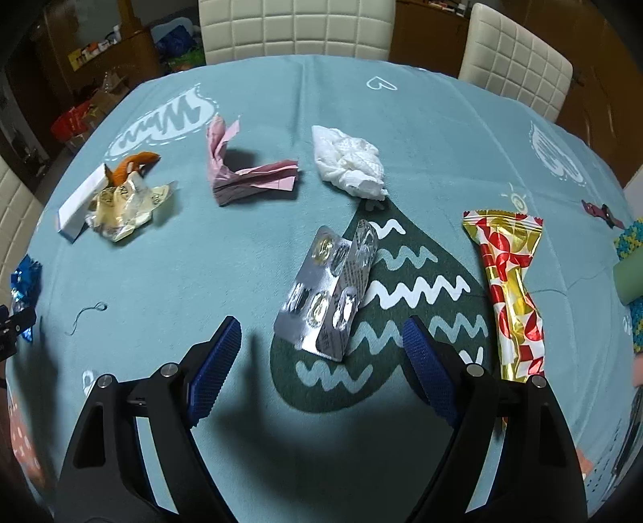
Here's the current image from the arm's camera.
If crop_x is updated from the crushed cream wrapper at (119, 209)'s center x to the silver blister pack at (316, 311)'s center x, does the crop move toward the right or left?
right
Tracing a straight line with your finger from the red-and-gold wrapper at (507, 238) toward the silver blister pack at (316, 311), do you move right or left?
left
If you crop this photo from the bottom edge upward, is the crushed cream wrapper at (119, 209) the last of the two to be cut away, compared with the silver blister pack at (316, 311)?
yes
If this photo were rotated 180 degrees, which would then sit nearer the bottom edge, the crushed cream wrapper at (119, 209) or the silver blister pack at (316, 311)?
the crushed cream wrapper
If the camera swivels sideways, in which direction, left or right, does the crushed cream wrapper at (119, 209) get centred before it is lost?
left
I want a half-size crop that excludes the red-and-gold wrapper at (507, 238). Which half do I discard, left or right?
right
